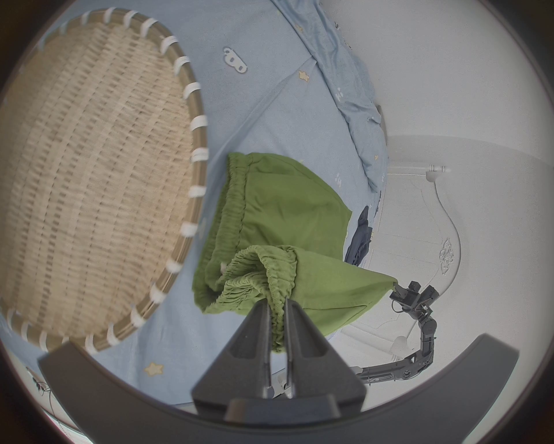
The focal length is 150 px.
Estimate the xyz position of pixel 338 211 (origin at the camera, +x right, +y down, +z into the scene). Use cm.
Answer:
(18.1, -3.3, 41.6)

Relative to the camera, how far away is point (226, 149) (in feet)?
0.586

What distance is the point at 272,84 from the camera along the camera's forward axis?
8.19 inches

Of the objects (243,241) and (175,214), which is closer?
(175,214)

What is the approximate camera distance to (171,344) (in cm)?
15.2

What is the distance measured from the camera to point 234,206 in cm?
17.9

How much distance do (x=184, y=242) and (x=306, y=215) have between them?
0.222 metres

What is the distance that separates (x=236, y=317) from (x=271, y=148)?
11.79 inches

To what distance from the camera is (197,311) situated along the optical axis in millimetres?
181

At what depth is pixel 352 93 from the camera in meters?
0.367

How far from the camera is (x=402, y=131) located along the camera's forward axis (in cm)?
112.4

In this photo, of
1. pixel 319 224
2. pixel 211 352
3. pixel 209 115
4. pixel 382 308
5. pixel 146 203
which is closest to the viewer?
pixel 146 203

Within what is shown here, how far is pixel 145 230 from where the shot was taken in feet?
0.396

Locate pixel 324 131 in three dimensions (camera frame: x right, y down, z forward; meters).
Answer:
(0.125, -0.237, 0.346)

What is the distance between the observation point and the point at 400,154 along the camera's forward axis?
43.74 inches

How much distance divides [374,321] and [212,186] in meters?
1.122

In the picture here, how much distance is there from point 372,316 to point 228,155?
44.35 inches

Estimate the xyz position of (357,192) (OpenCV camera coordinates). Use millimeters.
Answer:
(353, -129, 599)

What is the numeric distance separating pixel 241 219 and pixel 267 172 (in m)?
0.088

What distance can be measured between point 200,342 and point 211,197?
23.1cm

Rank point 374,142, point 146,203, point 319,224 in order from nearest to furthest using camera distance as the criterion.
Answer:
point 146,203 → point 319,224 → point 374,142

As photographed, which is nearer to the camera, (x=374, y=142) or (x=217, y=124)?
(x=217, y=124)

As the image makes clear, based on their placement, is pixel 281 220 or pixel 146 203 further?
pixel 281 220
